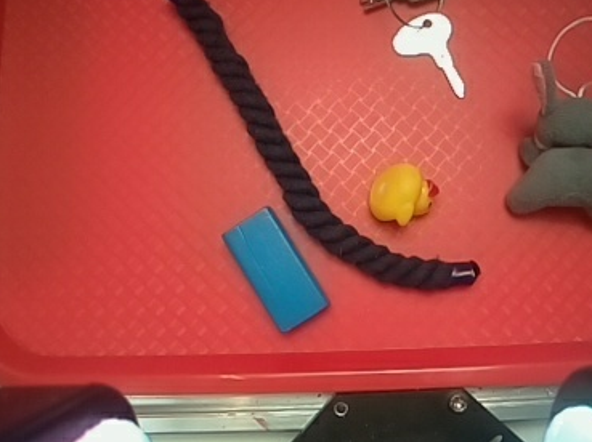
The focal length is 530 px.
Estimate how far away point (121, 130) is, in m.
0.318
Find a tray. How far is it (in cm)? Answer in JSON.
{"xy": [87, 76], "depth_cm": 32.3}
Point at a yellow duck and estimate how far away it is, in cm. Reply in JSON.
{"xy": [401, 196], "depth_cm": 27.7}
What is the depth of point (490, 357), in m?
0.283
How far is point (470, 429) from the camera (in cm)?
27.0
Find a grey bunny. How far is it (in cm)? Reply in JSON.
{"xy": [575, 148], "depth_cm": 26.7}
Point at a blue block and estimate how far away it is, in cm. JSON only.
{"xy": [275, 269], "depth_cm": 29.5}
